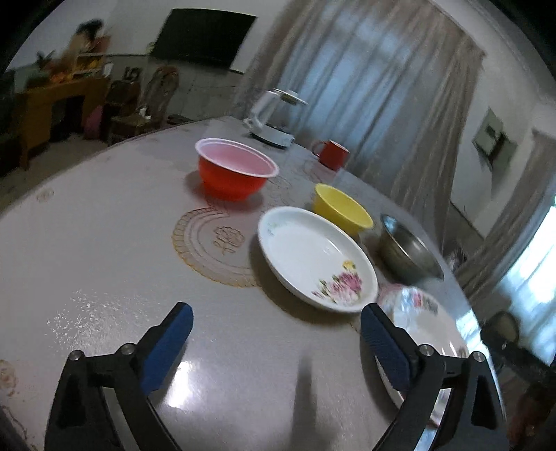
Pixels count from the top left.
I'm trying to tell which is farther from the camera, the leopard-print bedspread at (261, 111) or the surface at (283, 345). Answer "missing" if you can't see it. missing
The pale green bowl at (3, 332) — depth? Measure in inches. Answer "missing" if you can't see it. missing
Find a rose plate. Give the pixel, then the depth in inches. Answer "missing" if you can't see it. (312, 253), 10.1 in
